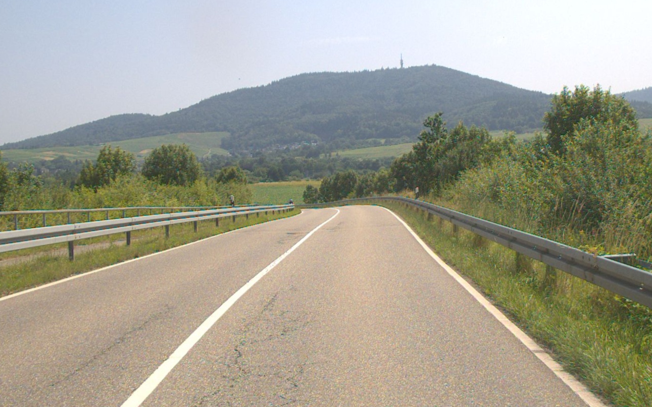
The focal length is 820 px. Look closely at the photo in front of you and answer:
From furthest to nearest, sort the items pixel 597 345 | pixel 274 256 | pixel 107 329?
pixel 274 256 → pixel 107 329 → pixel 597 345

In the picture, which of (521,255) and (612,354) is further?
(521,255)

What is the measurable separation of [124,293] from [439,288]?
4211mm

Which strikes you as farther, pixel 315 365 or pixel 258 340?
pixel 258 340

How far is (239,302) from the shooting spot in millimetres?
9919

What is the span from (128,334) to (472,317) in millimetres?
3520

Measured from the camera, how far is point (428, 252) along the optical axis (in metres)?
16.7

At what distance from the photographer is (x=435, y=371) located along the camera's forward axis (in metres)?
6.30

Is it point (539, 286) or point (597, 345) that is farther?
point (539, 286)

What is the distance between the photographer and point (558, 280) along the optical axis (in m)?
10.2

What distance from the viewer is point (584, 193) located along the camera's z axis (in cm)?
1625

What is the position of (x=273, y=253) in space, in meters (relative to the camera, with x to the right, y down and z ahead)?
(-1.12, 1.02, 17.57)

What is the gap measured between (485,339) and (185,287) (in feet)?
17.1

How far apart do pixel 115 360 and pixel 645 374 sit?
4101mm

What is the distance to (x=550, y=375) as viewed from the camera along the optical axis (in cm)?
614

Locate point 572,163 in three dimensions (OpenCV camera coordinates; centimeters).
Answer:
(517, -79, 1688)

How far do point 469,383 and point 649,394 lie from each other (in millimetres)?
1248

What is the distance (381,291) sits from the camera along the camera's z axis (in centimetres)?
1066

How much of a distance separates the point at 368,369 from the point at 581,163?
37.0 feet

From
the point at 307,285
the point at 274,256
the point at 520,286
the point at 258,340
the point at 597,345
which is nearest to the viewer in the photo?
the point at 597,345

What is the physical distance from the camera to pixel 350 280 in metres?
11.9

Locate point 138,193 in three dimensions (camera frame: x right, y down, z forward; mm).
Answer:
(-9276, -478, 40858)

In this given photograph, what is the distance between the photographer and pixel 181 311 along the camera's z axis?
9.28 meters
